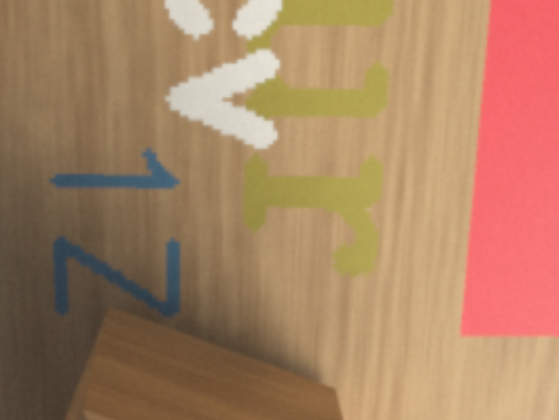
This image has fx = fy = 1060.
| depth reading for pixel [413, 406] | 6 inches |
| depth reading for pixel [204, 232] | 6 inches |
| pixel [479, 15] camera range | 5 inches |
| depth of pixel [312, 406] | 6 inches |
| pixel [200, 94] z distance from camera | 5 inches |
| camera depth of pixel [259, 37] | 5 inches |
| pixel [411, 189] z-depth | 6 inches |
